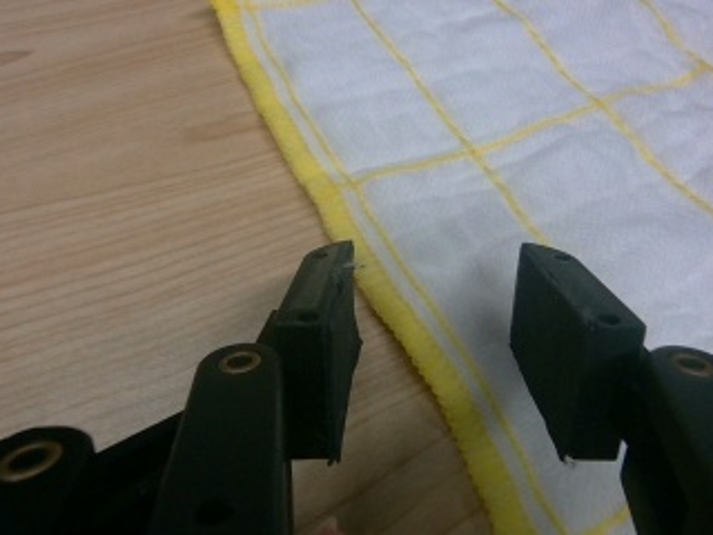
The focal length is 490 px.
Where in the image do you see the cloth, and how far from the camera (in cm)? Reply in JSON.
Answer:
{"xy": [609, 143], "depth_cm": 14.1}

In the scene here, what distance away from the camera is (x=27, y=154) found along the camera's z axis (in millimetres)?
137

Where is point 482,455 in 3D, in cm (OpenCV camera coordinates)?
(2.6, 3.9, 9.7)

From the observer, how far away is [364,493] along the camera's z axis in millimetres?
94

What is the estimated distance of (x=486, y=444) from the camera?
0.10 meters

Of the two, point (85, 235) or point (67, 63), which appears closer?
point (85, 235)

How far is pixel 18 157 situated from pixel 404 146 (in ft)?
0.34

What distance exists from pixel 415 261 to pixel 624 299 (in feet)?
0.17

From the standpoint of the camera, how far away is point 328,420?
7.2 cm

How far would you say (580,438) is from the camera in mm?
69

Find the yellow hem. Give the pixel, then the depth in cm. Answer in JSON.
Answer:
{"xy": [411, 324], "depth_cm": 11.1}

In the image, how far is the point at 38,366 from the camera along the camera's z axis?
108mm

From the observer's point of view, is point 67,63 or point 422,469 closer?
point 422,469

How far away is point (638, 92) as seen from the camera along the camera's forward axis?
153 mm

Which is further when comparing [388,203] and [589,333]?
[388,203]

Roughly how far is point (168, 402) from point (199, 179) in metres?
0.06

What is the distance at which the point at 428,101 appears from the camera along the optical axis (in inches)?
5.87

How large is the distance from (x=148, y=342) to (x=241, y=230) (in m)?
0.03

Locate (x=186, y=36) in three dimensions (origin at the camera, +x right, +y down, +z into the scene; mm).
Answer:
(-56, -76, 163)
